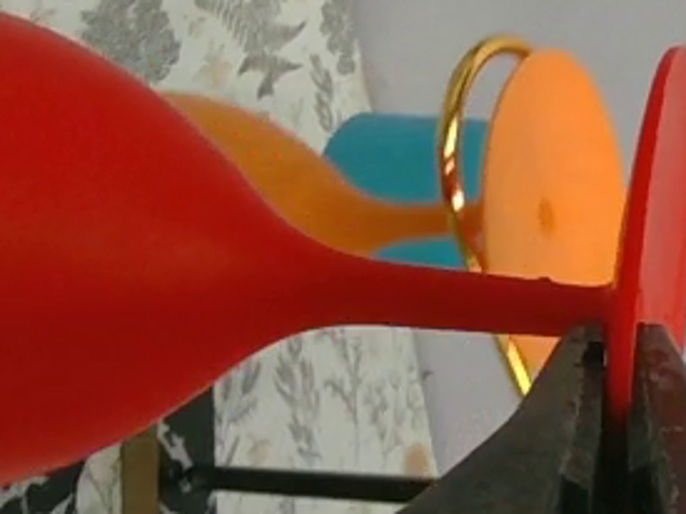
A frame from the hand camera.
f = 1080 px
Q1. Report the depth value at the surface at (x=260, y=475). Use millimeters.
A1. 491 mm

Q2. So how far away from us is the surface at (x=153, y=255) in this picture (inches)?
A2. 6 in

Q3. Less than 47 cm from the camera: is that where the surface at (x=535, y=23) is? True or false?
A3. false

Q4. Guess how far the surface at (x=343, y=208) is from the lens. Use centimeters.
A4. 27 cm

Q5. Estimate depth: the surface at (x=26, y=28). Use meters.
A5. 0.17 m

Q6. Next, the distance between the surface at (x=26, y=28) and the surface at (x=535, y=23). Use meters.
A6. 0.51 m

